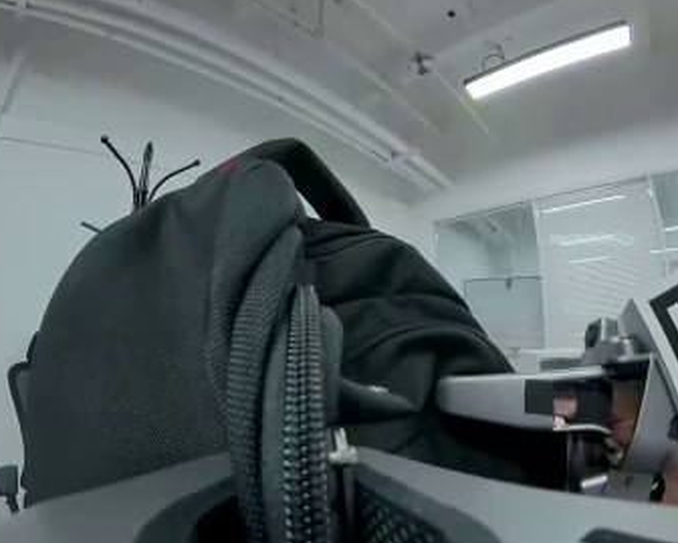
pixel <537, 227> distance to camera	2.71 m.
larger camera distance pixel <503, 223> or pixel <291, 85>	Pixel <503, 223>.
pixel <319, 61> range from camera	2.47 m.
